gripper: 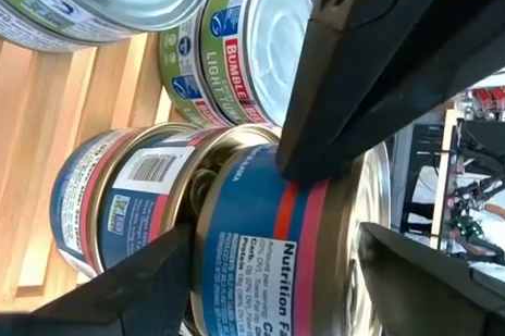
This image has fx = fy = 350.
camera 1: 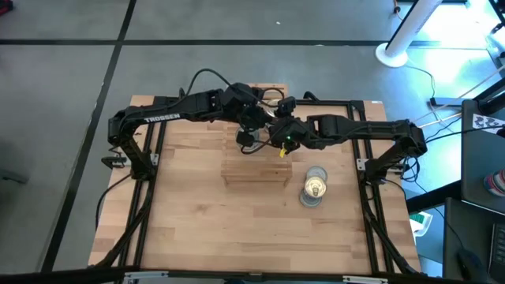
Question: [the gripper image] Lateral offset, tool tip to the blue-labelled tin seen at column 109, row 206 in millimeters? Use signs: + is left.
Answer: 57

